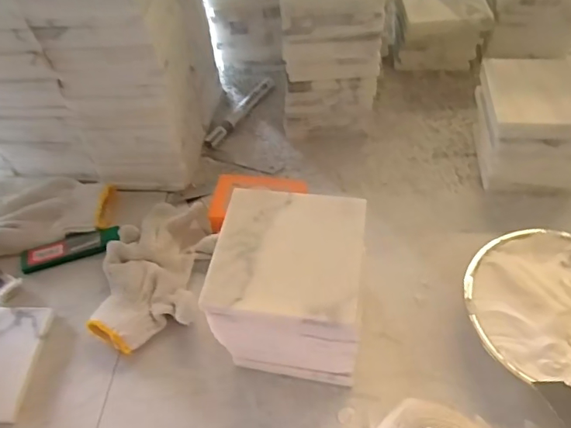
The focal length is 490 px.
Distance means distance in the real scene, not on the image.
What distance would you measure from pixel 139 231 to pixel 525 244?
36.8 centimetres

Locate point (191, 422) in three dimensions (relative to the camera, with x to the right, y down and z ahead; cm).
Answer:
(-7.6, 16.9, 40.0)

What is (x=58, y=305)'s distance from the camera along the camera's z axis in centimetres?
47.1

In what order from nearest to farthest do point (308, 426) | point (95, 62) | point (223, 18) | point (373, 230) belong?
point (308, 426)
point (95, 62)
point (373, 230)
point (223, 18)

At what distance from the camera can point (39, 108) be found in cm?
49.7

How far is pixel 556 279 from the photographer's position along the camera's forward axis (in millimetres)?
411

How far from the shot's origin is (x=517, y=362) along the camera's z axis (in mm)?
370

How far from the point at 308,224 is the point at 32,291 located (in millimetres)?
305

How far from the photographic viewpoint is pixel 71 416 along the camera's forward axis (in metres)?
0.410

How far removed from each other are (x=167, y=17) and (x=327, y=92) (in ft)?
0.614

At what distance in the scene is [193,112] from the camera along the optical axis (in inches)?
22.60

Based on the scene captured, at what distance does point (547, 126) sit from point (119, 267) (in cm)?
42.3

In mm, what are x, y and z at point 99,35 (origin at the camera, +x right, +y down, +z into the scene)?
(-162, -156, 432)

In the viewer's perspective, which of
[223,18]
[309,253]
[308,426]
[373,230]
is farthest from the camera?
[223,18]

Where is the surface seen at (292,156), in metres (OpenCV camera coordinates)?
(0.008, -0.069, 0.591)

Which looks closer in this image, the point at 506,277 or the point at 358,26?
the point at 506,277

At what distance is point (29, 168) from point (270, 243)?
36.4 centimetres

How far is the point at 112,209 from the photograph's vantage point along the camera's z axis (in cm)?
53.5

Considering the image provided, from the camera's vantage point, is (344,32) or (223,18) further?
(223,18)

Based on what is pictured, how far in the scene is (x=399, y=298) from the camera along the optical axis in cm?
45.4

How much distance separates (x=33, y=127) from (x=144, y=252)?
0.597ft

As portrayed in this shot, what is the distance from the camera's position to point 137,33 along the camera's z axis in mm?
429

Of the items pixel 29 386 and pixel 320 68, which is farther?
pixel 320 68
